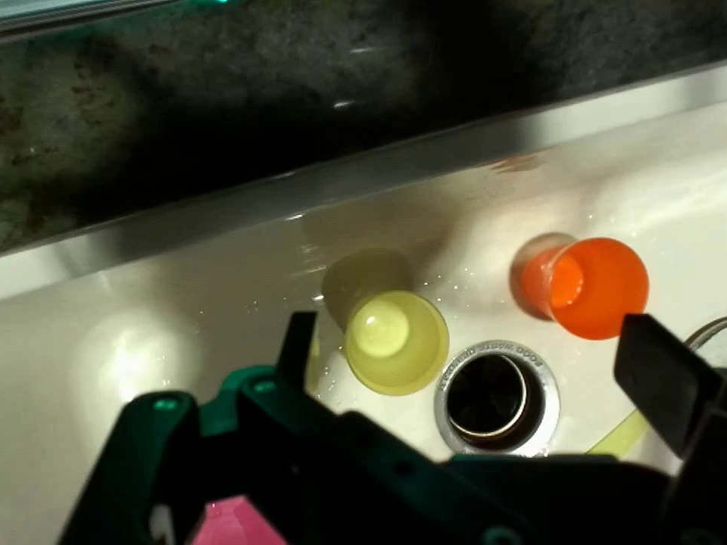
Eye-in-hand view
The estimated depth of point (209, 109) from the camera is 25.4 centimeters.
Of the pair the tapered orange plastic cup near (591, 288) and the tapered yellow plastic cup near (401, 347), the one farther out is the tapered orange plastic cup.
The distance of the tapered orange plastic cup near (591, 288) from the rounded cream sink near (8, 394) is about 45.3 centimeters.
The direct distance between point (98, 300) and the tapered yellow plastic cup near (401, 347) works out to 23.9 centimeters.
